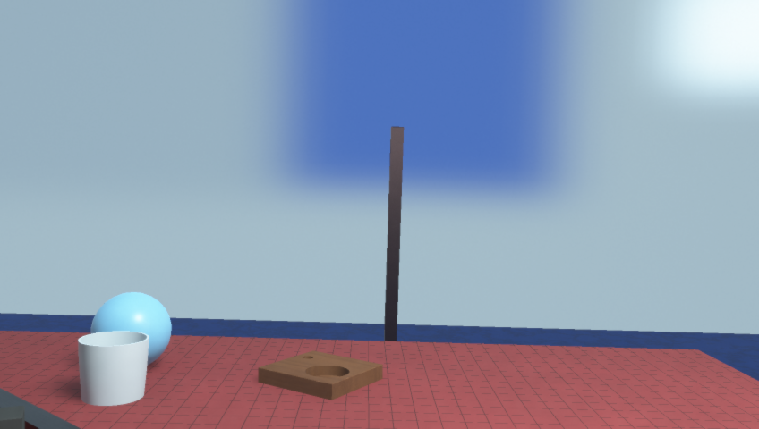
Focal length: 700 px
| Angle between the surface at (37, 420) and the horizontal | 1 deg |
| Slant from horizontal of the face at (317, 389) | 90 deg |
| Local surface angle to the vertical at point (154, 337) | 1 deg |
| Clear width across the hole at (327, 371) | 3.7 centimeters |
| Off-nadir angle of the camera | 87 deg |
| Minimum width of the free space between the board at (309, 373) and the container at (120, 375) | 9.0 centimeters |
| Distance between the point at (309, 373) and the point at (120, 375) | 15.1 centimeters |
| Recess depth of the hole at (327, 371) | 0.9 centimeters |
